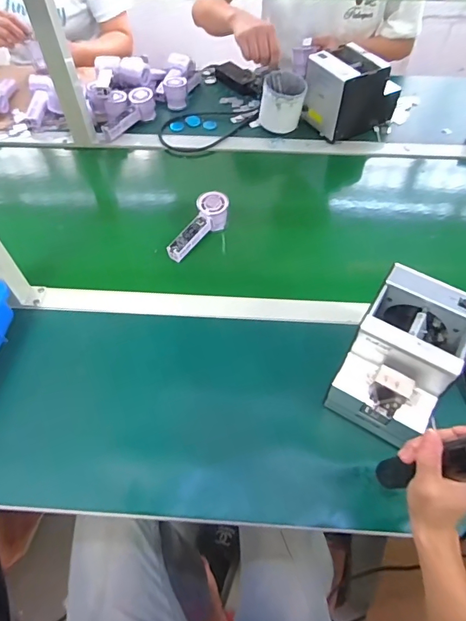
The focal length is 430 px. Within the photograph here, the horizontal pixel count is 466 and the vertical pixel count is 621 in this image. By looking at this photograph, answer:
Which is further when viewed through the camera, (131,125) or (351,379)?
(131,125)

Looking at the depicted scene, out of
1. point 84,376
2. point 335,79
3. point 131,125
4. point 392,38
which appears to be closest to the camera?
point 84,376

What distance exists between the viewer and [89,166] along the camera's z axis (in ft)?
3.43

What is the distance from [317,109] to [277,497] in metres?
0.82

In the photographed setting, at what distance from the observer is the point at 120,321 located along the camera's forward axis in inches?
29.93

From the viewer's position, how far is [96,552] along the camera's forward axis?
669 mm

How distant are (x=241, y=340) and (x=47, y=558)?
1.02 metres

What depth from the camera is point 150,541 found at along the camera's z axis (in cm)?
73.0

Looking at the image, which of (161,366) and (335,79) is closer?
(161,366)

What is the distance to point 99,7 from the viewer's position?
51.49 inches

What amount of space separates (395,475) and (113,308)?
52.0 cm

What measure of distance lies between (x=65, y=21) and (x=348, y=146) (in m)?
0.97

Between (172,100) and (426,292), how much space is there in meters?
0.82

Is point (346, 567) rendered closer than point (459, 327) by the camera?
No

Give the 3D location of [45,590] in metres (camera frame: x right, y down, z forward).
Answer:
(-0.543, 0.810, 1.280)

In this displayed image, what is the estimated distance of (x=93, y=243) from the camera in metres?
1.15

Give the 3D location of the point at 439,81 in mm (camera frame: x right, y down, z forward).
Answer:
(677, -753, 1377)

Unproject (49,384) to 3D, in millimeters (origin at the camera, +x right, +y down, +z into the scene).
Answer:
(-295, 118, 699)

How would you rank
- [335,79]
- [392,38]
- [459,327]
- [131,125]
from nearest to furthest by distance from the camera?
1. [459,327]
2. [335,79]
3. [131,125]
4. [392,38]

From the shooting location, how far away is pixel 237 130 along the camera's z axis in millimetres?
1026

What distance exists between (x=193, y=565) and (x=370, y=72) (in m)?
1.07

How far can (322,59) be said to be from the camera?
35.69 inches

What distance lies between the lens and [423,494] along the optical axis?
41.7cm
